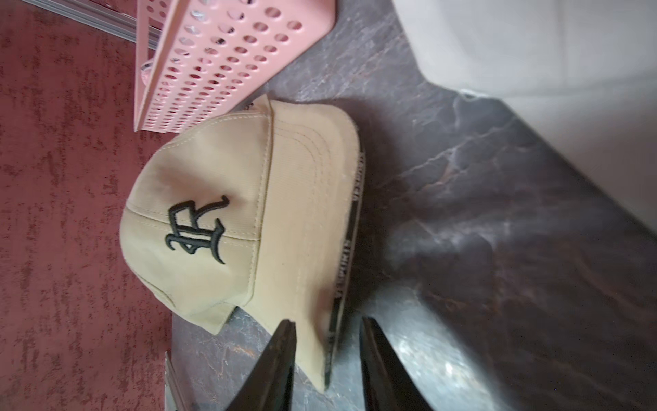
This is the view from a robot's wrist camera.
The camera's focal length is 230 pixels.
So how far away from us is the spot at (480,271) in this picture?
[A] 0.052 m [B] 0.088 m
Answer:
B
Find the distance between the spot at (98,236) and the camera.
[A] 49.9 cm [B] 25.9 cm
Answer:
A
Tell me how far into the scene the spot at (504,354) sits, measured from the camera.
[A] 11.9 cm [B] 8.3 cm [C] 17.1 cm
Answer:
B
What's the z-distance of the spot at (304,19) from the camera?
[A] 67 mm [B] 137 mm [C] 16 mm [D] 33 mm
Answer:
B
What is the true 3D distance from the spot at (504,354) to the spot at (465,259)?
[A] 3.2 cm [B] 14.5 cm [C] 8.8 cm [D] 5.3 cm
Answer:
A
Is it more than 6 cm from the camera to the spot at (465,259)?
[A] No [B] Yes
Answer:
B
